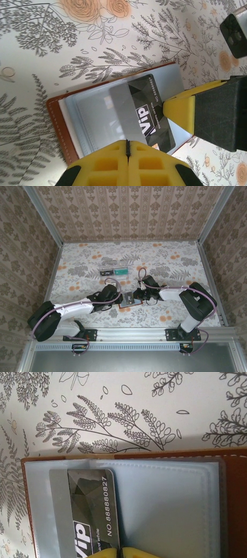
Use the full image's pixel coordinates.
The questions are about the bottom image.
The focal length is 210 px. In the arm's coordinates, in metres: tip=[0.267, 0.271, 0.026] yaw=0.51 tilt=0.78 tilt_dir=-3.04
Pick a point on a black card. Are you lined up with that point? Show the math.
Black card: at (94, 504)
Going straight down, the gripper lands at: (139, 546)
Gap right in the image ≈ -0.014 m
Gap up in the image ≈ 0.022 m
Image right, in the arm's axes = (cos(yaw), sin(yaw)) = (cos(0.51), sin(0.51)) = (0.873, 0.488)
Image up, in the arm's axes = (-sin(yaw), cos(yaw)) = (-0.488, 0.873)
Move = gap right · image right + gap up · image up = -0.014 · (0.873, 0.488) + 0.022 · (-0.488, 0.873) = (-0.023, 0.012) m
Goal = tip + move = (0.267, 0.271) + (-0.023, 0.012) = (0.244, 0.283) m
Distance to move = √((-0.023)² + 0.012²) = 0.026 m
Lined up (within 0.02 m)? 0.026 ≥ 0.02, so no
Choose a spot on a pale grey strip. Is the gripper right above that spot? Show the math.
Pale grey strip: at (57, 510)
Going straight down, the gripper lands at: (139, 546)
Gap right in the image ≈ -0.050 m
Gap up in the image ≈ 0.012 m
Image right, in the arm's axes = (cos(yaw), sin(yaw)) = (cos(0.51), sin(0.51)) = (0.873, 0.488)
Image up, in the arm's axes = (-sin(yaw), cos(yaw)) = (-0.488, 0.873)
Move = gap right · image right + gap up · image up = -0.050 · (0.873, 0.488) + 0.012 · (-0.488, 0.873) = (-0.050, -0.014) m
Goal = tip + move = (0.267, 0.271) + (-0.050, -0.014) = (0.217, 0.257) m
Distance to move = √((-0.050)² + (-0.014)²) = 0.052 m
Lined up (within 0.02 m)? 0.052 ≥ 0.02, so no
